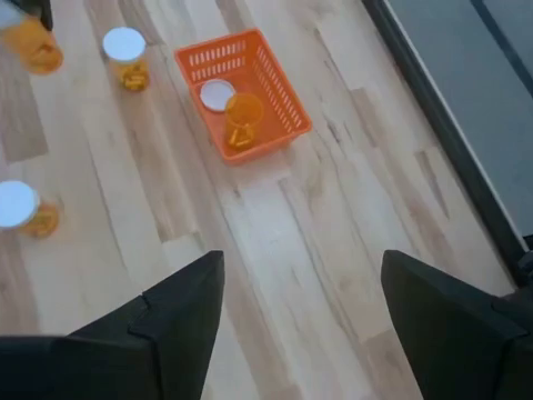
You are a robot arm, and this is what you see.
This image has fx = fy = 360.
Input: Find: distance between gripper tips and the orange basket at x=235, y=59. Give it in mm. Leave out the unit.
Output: 417
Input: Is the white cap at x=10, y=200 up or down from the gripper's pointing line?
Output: down
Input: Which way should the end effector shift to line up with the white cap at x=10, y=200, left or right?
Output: left
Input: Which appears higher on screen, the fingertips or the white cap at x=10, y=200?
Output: The white cap at x=10, y=200.
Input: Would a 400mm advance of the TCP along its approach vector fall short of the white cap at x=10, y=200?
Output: No.
